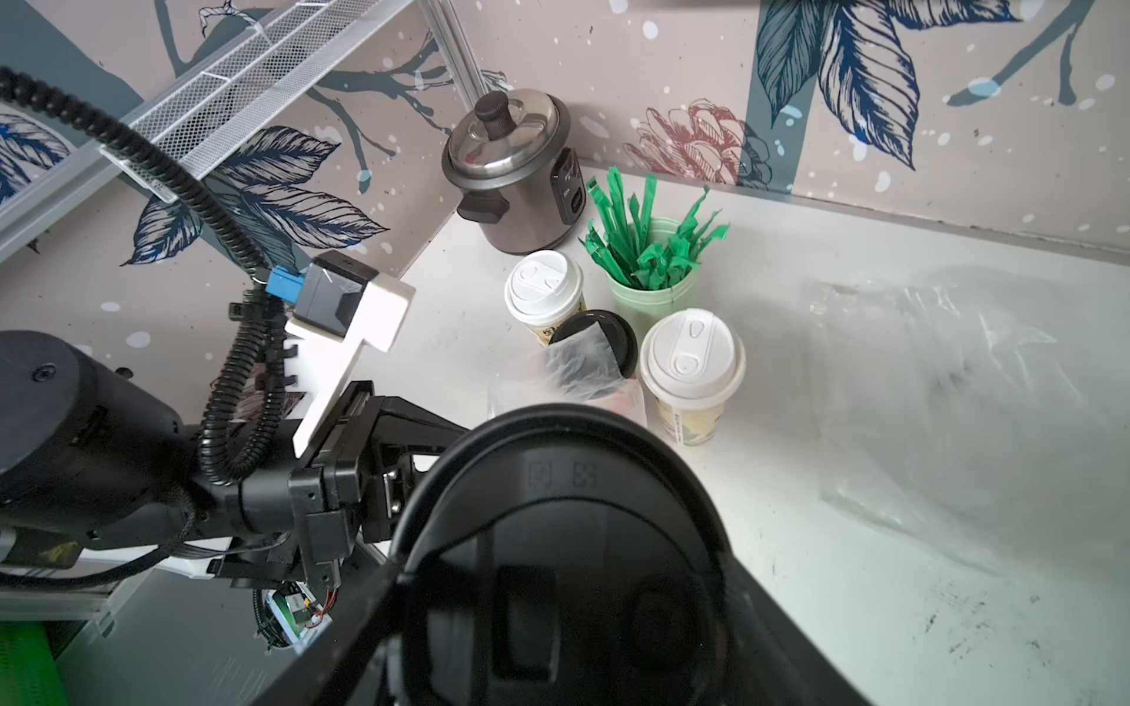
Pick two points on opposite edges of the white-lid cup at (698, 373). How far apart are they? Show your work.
Real size ≈ 8.5 cm
Edges: (653, 394), (744, 353)
Apparent size = √((744 − 653)² + (394 − 353)²) = 100 px
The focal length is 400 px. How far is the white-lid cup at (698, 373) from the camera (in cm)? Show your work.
Depth = focal length × real size / apparent size = 400 × 8.5 / 100 = 34.0 cm
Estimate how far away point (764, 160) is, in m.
0.637
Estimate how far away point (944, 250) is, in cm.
51.9
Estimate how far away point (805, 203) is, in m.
0.622
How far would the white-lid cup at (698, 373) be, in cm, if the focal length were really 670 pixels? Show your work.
Depth = focal length × real size / apparent size = 670 × 8.5 / 100 = 57.0 cm
